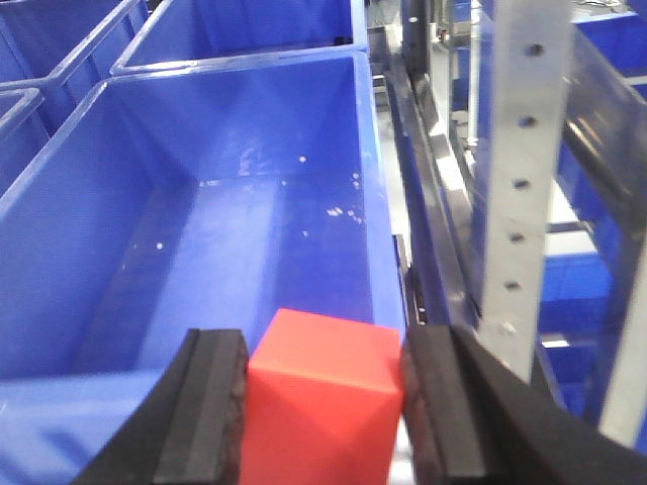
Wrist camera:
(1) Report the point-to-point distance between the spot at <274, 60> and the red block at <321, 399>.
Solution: 58.5 cm
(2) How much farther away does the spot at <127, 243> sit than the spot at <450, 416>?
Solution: 56.3 cm farther.
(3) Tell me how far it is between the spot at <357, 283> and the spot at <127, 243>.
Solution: About 30.5 cm.
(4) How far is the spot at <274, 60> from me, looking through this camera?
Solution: I'd estimate 63.2 cm.
